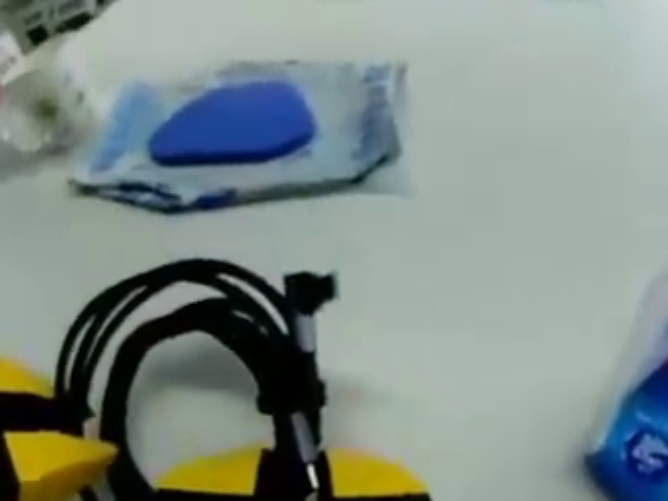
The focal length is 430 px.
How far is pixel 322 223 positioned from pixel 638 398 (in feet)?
0.504

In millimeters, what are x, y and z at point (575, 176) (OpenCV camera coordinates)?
(124, -38, 194)

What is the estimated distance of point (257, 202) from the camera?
21.9cm

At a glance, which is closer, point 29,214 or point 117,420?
point 117,420

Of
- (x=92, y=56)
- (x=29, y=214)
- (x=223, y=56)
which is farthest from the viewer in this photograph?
(x=92, y=56)

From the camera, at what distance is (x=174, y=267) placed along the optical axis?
5.94 inches

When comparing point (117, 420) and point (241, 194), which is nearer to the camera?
point (117, 420)

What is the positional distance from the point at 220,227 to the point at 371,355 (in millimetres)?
104

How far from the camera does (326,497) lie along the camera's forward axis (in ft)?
0.255

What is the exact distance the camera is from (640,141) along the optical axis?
20.1cm

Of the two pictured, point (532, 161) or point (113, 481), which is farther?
point (532, 161)

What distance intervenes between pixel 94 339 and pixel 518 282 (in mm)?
172

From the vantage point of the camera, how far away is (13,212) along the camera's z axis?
0.271 m

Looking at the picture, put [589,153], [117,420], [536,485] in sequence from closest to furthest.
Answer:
[536,485] < [117,420] < [589,153]

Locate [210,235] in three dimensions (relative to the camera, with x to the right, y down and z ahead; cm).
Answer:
(-6.2, -0.8, 21.1)

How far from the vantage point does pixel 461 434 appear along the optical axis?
135 mm

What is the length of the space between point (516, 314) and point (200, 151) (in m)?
0.190

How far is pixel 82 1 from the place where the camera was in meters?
2.207

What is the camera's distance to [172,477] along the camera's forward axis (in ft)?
0.257

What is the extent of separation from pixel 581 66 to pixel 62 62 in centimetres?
38.2

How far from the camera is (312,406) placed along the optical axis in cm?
11.8

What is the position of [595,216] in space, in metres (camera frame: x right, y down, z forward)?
(0.125, -0.016, 0.178)

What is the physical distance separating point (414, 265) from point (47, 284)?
0.205 m
